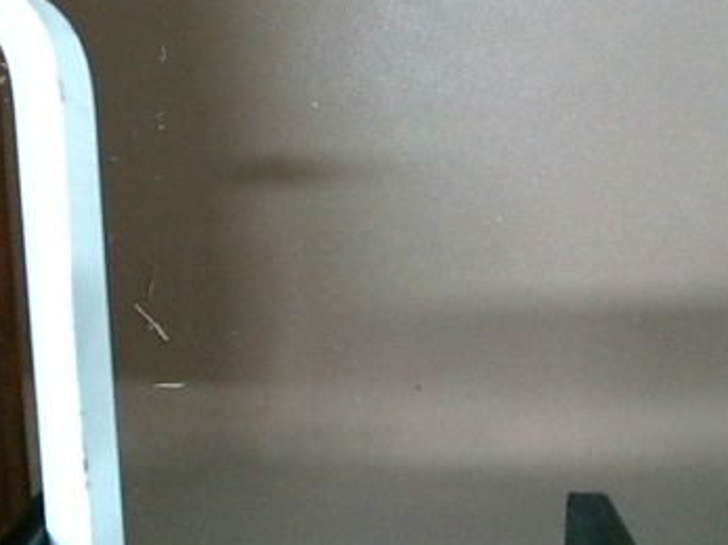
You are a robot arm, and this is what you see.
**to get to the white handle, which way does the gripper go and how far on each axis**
4.0 cm to the left, 9.0 cm up, 3.6 cm back

